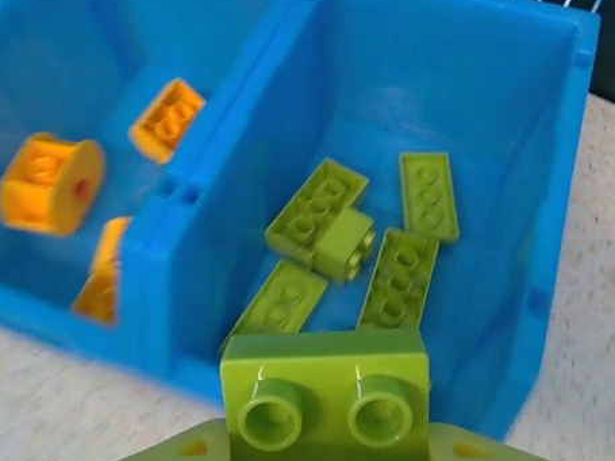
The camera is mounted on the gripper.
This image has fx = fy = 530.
[request] With respect to the picture, does the orange lego at column 158, row 129 head down or up to reach the green lego at column 396, row 294?
[a] up [b] down
[reply] [b]
[request] With the green brick at column 426, row 175 as the goal, is the required motion of the orange lego at column 158, row 129 to the left or to the right in the image?
[a] left [b] right
[reply] [b]
[request] Moving the green lego at column 396, row 294 toward the orange lego at column 158, row 129: is that a move to the left or to the right in this view?
[a] left [b] right
[reply] [a]
[request] Can you tell me if the green brick at column 426, row 175 is narrow enough for a gripper that opens to 6 centimeters?
[a] No [b] Yes
[reply] [b]
[request] Considering only the image's vertical axis, to reach the green lego at column 396, row 294, which way does the green brick at column 426, row 175 need to move?
[a] down [b] up
[reply] [a]
